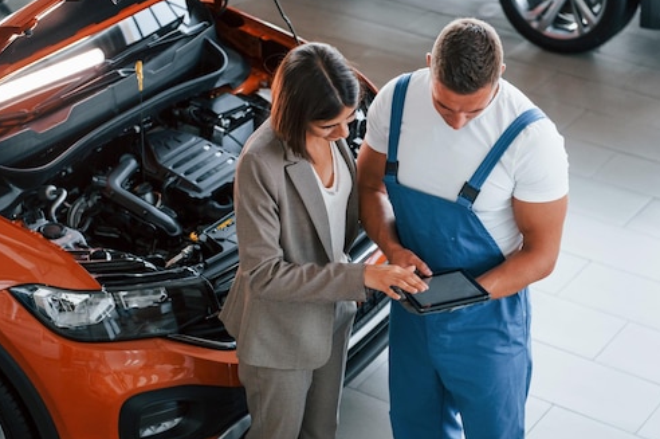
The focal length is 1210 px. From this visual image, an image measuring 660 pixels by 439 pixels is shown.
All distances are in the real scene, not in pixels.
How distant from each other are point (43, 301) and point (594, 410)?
1785mm

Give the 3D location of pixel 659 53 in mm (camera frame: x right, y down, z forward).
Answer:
(1677, -847, 6121)

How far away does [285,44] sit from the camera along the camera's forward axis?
4.01 metres

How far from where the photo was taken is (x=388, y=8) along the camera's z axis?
661 cm

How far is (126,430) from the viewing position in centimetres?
290

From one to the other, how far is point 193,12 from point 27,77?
2.63 feet

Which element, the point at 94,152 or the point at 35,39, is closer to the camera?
the point at 35,39

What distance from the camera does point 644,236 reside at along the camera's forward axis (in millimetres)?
4617

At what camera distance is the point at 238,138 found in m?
3.77

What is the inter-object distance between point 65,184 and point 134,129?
10.8 inches

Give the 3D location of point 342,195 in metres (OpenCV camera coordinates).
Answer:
(0.03, -0.06, 2.79)

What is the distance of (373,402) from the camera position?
3.74 meters

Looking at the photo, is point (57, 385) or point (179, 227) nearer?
point (57, 385)

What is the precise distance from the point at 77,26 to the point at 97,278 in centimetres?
68

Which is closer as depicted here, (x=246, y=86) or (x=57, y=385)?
(x=57, y=385)

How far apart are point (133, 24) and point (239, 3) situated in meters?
2.98

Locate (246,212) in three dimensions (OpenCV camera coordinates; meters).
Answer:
(-0.18, -0.01, 2.63)

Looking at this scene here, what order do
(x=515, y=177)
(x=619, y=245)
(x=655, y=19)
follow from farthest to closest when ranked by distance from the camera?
(x=655, y=19)
(x=619, y=245)
(x=515, y=177)

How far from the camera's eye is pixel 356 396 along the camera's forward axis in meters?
3.76

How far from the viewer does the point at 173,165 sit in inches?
138

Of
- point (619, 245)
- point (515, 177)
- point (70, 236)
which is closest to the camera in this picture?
point (515, 177)

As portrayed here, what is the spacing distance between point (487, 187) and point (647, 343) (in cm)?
165

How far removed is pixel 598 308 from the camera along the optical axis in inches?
166
